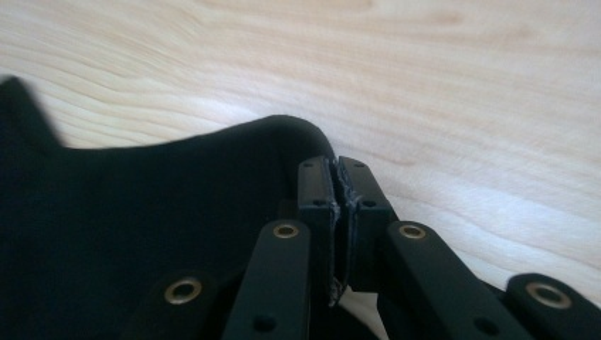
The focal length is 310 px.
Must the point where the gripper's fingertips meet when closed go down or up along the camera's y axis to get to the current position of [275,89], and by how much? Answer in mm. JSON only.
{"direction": "up", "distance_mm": 49}

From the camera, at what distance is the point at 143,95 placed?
173 millimetres

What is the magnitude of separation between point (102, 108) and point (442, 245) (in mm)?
185

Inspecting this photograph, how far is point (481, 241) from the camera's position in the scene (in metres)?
0.124

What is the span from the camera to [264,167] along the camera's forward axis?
4.98 inches

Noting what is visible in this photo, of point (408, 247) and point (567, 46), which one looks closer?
point (408, 247)

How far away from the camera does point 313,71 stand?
0.167 metres

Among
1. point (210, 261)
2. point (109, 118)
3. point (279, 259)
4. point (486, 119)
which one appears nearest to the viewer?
point (279, 259)

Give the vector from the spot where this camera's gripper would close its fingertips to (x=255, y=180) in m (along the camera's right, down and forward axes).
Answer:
(-0.027, -0.002, 0.014)

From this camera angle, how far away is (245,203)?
0.405ft

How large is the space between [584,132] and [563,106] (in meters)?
0.015

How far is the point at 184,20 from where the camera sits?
0.638 feet

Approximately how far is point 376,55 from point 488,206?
0.094 meters

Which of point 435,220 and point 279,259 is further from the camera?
point 435,220

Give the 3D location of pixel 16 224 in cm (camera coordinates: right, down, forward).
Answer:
(-12.7, 2.5, 13.7)

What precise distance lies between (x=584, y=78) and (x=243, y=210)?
173 mm

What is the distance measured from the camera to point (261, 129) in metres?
0.136

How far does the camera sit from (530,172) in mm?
133

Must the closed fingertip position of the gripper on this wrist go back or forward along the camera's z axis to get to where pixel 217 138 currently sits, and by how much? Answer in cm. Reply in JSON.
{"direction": "forward", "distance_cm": 3.2}

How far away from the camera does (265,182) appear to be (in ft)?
0.406

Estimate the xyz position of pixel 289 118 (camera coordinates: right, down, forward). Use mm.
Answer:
(-5, -24, 144)

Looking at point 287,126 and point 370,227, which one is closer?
point 370,227

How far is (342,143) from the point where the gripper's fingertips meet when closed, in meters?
0.042

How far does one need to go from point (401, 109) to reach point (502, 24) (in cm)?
7.9

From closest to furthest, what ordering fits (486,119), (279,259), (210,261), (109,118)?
(279,259) < (210,261) < (486,119) < (109,118)

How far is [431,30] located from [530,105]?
0.064 metres

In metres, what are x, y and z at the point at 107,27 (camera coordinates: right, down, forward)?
(-0.126, -0.093, 0.199)
